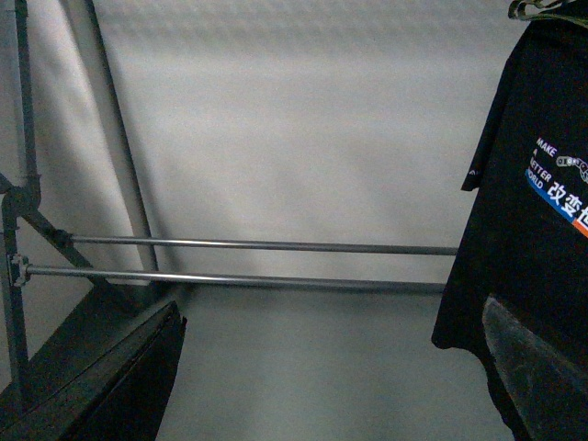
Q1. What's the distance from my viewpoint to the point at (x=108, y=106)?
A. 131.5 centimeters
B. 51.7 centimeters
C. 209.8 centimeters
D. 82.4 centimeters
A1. A

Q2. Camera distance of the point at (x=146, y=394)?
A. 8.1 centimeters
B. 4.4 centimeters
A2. A

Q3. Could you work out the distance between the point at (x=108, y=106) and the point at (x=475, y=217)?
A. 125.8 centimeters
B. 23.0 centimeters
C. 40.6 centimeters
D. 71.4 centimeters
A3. A

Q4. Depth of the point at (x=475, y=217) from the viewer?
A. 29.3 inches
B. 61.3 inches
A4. A

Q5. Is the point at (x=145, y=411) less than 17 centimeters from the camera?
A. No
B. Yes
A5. B

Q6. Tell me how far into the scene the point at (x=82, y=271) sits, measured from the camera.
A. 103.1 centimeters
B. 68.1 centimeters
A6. A

